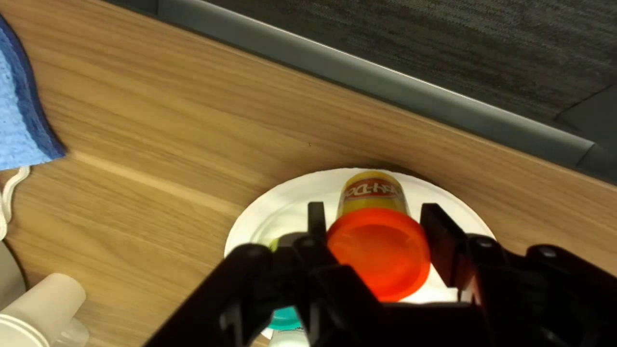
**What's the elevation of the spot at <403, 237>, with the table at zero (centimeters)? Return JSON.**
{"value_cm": 9.8}

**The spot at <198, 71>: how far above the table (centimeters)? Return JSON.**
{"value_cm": 0.0}

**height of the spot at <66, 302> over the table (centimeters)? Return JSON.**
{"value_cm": 2.1}

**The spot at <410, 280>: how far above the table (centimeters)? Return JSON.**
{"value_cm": 10.2}

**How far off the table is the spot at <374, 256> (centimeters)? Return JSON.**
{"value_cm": 10.0}

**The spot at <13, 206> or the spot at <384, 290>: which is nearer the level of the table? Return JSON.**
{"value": "spot at <13, 206>"}

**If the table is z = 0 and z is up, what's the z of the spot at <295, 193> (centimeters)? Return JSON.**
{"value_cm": 1.7}

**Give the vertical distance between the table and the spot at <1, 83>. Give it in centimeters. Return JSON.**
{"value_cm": 1.9}

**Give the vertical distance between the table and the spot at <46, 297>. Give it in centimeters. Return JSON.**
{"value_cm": 3.0}

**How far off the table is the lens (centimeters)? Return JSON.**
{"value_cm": 22.3}

